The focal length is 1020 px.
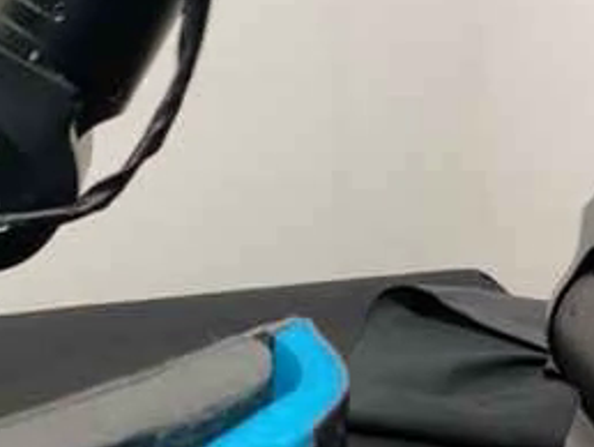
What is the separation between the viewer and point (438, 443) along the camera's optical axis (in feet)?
1.803

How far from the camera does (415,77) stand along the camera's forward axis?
0.733 m

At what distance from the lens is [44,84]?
0.852 ft

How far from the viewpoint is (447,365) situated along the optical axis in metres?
0.627

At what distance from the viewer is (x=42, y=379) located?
64.0 centimetres

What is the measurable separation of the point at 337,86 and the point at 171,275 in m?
0.181

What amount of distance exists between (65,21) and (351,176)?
19.70 inches

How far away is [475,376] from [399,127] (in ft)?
0.673

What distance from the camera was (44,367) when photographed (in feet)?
2.157

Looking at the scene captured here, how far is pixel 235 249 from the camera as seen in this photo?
75.2 centimetres

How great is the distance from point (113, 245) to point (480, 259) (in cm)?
27.1

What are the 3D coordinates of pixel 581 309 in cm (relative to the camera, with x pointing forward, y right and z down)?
(34.9, 9.0, 2.8)

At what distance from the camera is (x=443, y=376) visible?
0.609 m

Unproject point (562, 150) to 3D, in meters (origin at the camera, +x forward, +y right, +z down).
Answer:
(0.772, 0.187, -0.051)

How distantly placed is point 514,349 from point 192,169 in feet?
0.814

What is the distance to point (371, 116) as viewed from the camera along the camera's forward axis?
0.737m

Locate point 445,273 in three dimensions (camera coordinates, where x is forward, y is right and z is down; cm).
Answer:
(78.2, 10.8, 3.7)

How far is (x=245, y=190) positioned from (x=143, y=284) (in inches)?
4.07
